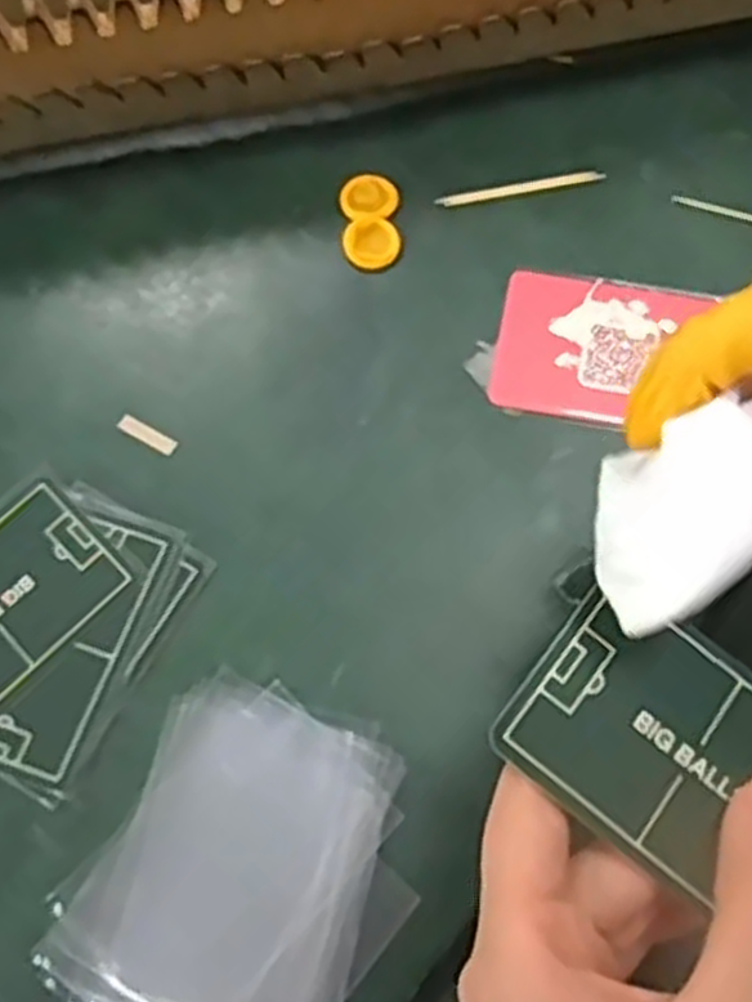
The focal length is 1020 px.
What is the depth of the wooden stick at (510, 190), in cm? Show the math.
Edge pixels: (434, 205), (604, 174)
Actual size ≈ 6.5 cm
Size in the image = √((604 - 434)² + (205 - 174)²) = 173 px
Distance from the camera = focal length × actual size / size in the image = 1020 × 6.5 / 173 = 38.3 cm
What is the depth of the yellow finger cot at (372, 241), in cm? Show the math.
Edge pixels: (340, 244), (403, 244)
Actual size ≈ 2.3 cm
Size in the image = 403 - 340 = 63 px
Distance from the camera = focal length × actual size / size in the image = 1020 × 2.3 / 63 = 37.2 cm
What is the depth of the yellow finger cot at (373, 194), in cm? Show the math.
Edge pixels: (337, 198), (401, 198)
Actual size ≈ 2.4 cm
Size in the image = 401 - 337 = 64 px
Distance from the camera = focal length × actual size / size in the image = 1020 × 2.4 / 64 = 38.2 cm
